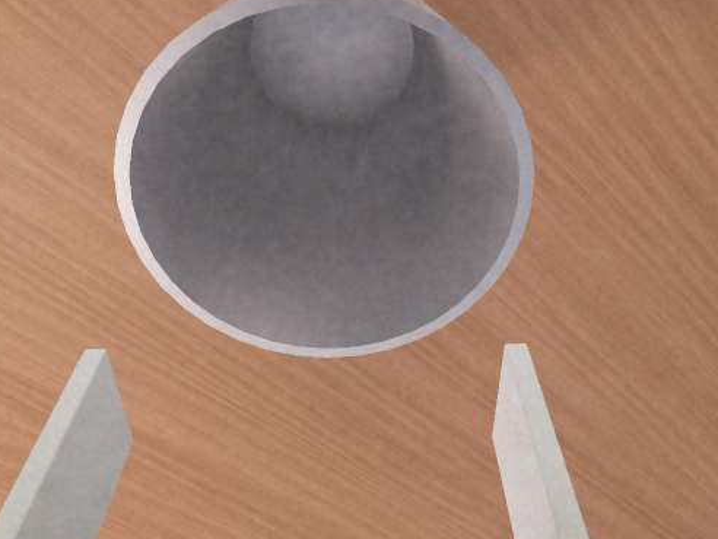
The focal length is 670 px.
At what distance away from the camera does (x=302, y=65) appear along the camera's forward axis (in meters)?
0.224

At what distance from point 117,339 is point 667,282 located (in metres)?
0.243

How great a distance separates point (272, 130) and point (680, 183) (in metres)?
0.158

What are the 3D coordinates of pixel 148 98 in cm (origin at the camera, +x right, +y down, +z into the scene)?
(-4.0, -3.2, 12.5)

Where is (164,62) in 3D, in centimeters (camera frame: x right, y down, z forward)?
(-3.6, -3.8, 12.1)

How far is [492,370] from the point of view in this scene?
0.314 m

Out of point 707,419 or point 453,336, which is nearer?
point 453,336

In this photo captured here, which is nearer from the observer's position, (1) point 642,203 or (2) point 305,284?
(2) point 305,284

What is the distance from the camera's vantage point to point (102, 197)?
0.257 metres

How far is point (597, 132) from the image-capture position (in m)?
0.245

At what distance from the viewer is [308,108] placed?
233 mm

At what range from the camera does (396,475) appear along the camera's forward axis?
35.8 cm

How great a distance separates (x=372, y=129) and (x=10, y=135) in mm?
132

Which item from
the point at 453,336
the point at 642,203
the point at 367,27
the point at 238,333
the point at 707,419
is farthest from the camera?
the point at 707,419

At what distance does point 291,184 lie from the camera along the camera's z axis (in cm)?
20.8

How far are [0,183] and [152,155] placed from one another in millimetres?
140

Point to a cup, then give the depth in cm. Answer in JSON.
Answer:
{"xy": [324, 170], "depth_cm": 21.8}

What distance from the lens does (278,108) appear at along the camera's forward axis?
23.2 cm
